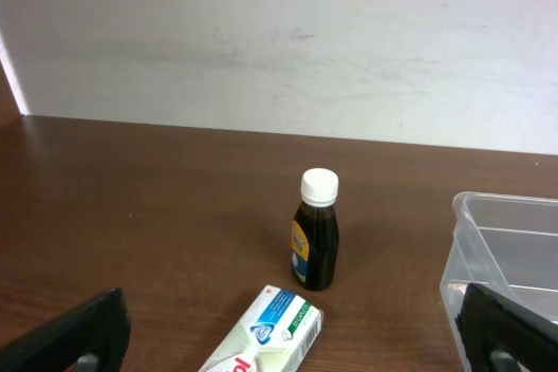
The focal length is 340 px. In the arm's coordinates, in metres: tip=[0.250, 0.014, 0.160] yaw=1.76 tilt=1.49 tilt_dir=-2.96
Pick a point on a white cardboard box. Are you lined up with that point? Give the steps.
White cardboard box: pixel (268, 332)
Spot straight below the gripper: below the picture
Gap right in the picture ≈ -0.011 m
Gap up in the picture ≈ 0.092 m
Picture right, in the arm's axes = (cos(yaw), sin(yaw)) = (cos(1.76), sin(1.76)) = (-0.188, 0.982)
Picture up, in the arm's axes = (-sin(yaw), cos(yaw)) = (-0.982, -0.188)
Move = gap right * picture right + gap up * picture up = -0.011 * (-0.188, 0.982) + 0.092 * (-0.982, -0.188) = (-0.088, -0.028) m
Goal = tip + move = (0.250, 0.014) + (-0.088, -0.028) = (0.162, -0.014) m
Distance to move = sqrt((-0.088)^2 + (-0.028)^2) = 0.092 m
Lined up (within 0.02 m)? 0.092 >= 0.02, so no
